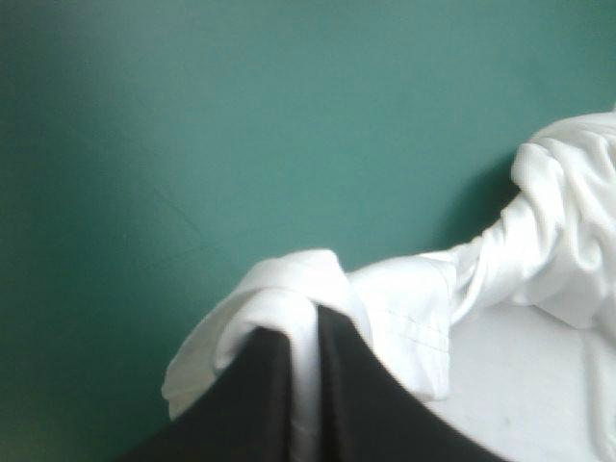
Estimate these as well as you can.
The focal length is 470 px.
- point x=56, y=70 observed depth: 0.342 m
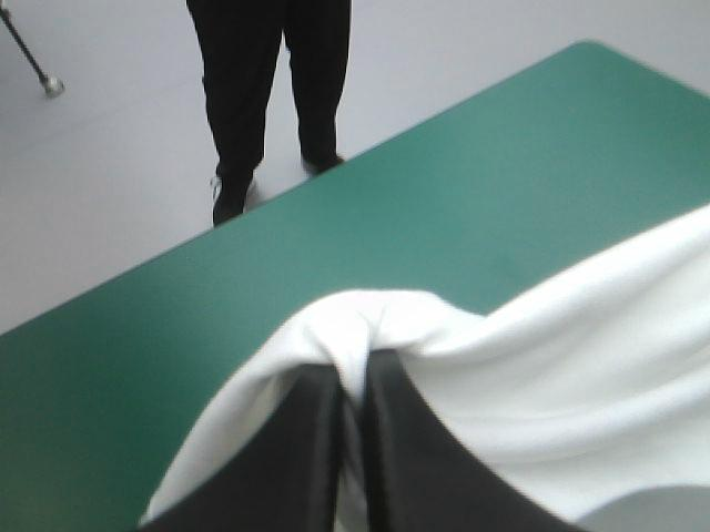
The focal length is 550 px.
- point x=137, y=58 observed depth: 2.439 m
